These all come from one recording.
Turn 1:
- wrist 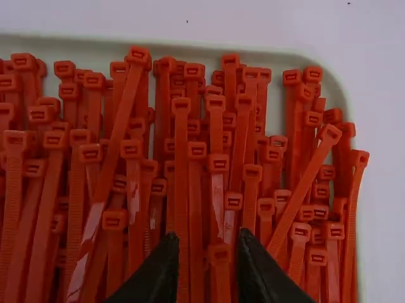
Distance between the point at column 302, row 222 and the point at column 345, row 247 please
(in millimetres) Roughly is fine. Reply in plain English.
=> From the point at column 302, row 222 to the point at column 345, row 247 it is 25mm.
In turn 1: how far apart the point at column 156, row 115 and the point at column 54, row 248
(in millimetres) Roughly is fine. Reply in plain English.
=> In the real scene, the point at column 156, row 115 and the point at column 54, row 248 are separated by 76mm, point to point.
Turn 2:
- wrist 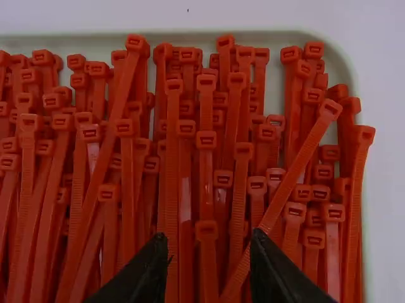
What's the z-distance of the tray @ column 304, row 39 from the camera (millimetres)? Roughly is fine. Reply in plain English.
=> In this image, the depth of the tray @ column 304, row 39 is roughly 132mm.
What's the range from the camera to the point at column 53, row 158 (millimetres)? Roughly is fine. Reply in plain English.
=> Looking through the camera, the point at column 53, row 158 is about 119mm away.
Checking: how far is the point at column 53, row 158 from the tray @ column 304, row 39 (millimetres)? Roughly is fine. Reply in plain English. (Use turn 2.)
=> In the real scene, the point at column 53, row 158 and the tray @ column 304, row 39 are separated by 143mm, point to point.
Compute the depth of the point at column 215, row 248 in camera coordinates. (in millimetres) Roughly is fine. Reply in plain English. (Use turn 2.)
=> Judging by eye, the point at column 215, row 248 is 110mm from the camera.
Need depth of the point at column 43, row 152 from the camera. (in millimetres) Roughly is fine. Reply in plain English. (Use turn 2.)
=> From where the picture was taken, the point at column 43, row 152 is about 118mm away.
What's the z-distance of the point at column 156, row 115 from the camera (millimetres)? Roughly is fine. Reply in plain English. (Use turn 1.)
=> From where the picture was taken, the point at column 156, row 115 is about 130mm away.
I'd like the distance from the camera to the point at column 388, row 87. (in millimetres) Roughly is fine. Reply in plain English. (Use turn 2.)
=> The distance from the camera to the point at column 388, row 87 comes out to 137mm.
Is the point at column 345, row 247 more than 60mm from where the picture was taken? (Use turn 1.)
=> yes
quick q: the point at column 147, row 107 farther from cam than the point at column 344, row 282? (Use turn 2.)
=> yes
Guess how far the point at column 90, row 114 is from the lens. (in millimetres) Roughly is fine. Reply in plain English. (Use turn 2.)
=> From where the picture was taken, the point at column 90, row 114 is about 121mm away.
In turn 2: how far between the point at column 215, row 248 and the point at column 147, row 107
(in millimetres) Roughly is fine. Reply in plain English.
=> A string stretched from the point at column 215, row 248 to the point at column 147, row 107 would measure 81mm.
